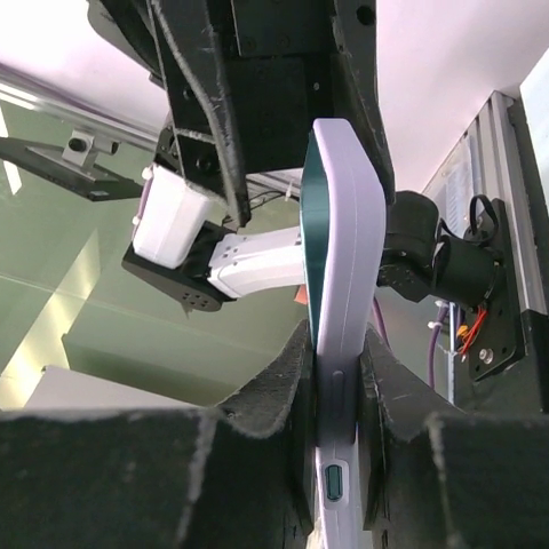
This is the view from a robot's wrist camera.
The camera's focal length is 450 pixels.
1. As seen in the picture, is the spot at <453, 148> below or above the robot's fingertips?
above
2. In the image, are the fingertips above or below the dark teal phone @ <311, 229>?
below
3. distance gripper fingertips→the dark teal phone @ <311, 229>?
2.1 inches
